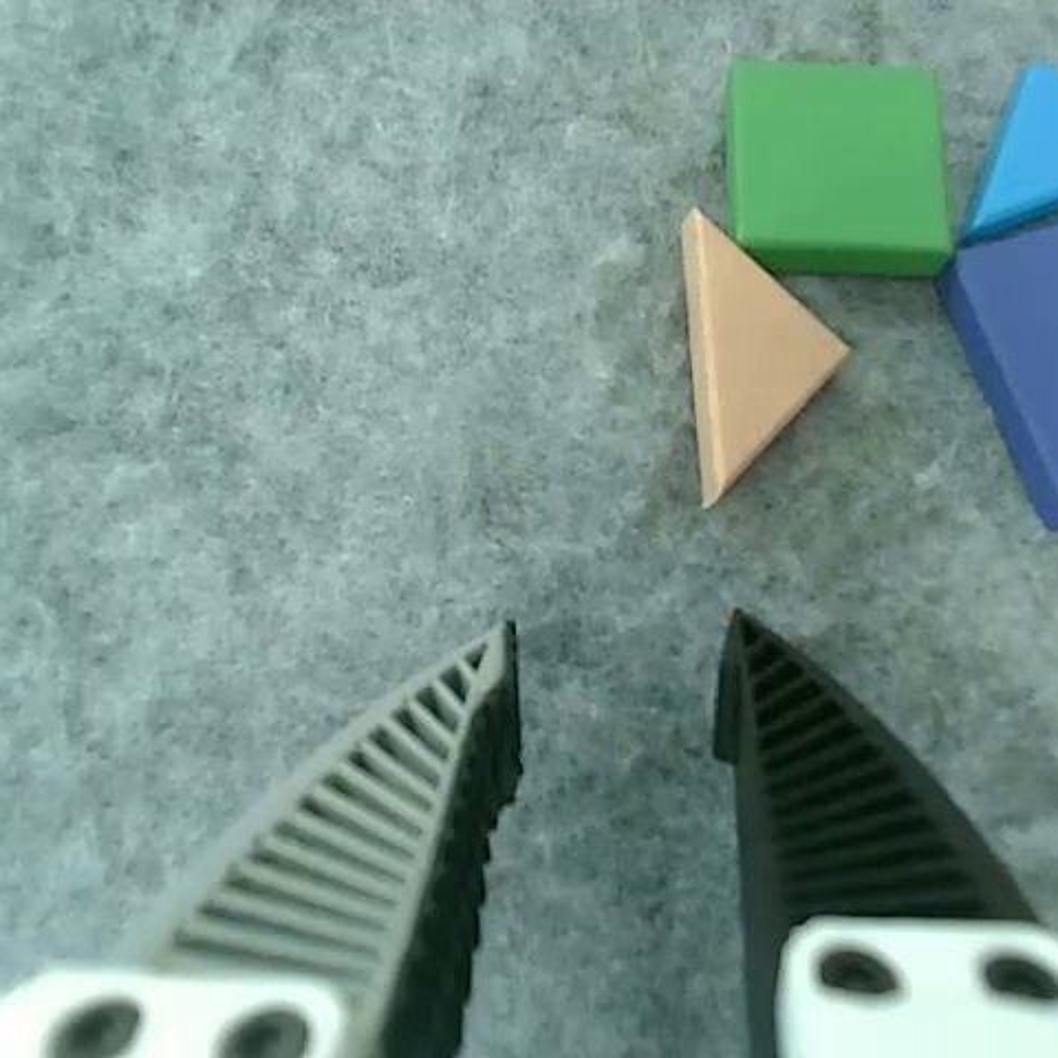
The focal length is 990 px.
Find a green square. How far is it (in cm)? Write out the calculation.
Pixel: (834, 142)
Opposite edges: (728, 168), (944, 168)
Apparent size = 944 − 728 = 216 px
Physical size ≈ 3.5 cm
Distance = focal length × physical size ÷ apparent size = 990 × 3.5 ÷ 216 = 16.0 cm
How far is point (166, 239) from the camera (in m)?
0.158
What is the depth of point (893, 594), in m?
0.156
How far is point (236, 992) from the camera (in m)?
0.071
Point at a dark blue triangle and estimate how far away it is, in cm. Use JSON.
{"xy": [1043, 303], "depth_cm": 16.2}
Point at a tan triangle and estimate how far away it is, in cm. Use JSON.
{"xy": [765, 353], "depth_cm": 15.3}
